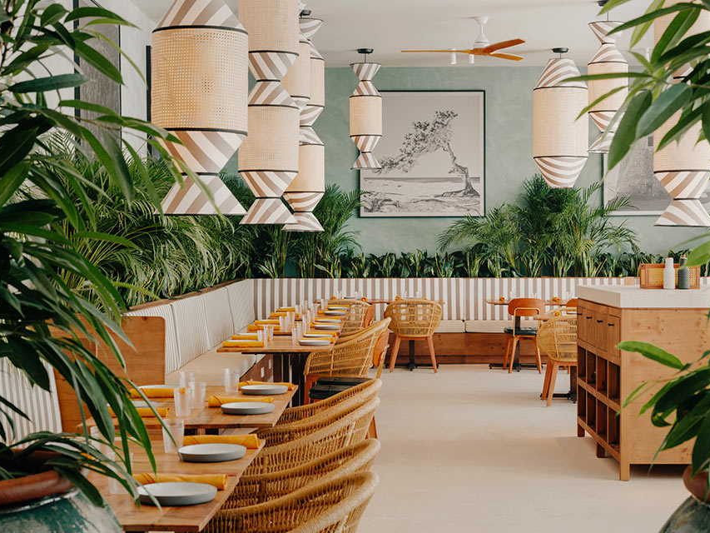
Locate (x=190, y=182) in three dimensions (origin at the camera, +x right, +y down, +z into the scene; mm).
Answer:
(-845, -429, 4100)

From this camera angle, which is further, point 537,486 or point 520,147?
point 520,147

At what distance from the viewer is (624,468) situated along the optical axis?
5.05m

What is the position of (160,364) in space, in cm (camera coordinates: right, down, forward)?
(-120, 60, 492)

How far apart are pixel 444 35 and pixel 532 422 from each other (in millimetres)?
5682

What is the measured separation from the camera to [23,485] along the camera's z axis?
3.65 feet

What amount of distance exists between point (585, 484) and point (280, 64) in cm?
333

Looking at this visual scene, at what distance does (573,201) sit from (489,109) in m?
1.95

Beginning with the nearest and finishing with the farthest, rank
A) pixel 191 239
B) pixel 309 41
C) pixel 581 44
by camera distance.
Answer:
pixel 191 239 → pixel 309 41 → pixel 581 44

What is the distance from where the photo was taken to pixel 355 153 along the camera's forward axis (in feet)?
40.0

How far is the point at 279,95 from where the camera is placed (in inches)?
210

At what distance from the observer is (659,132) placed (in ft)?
30.0

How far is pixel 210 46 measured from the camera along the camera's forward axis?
3699mm

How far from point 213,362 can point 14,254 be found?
6.04 meters

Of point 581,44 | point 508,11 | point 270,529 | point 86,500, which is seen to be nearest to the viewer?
point 86,500

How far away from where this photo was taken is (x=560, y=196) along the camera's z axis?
37.5 ft

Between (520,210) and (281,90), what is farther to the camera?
(520,210)

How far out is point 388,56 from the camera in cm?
1150

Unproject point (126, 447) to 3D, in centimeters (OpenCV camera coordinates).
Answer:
(-35, 28, 122)

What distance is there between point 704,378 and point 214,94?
2.97 m

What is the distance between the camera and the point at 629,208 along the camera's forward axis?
12012 millimetres

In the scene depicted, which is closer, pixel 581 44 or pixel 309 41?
pixel 309 41

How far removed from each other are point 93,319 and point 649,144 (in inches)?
483
